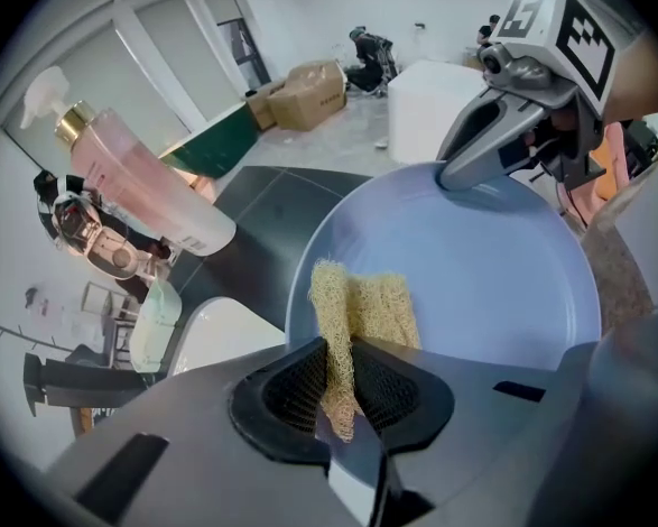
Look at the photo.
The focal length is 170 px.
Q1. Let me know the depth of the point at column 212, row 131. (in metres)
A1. 1.310 metres.

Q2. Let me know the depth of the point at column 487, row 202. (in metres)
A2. 0.115 metres.

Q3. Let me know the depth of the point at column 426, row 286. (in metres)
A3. 0.128 metres.

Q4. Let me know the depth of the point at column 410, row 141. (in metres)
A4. 1.007 metres.

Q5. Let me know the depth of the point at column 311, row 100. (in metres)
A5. 1.418 metres.

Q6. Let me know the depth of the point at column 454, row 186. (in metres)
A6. 0.119 metres.

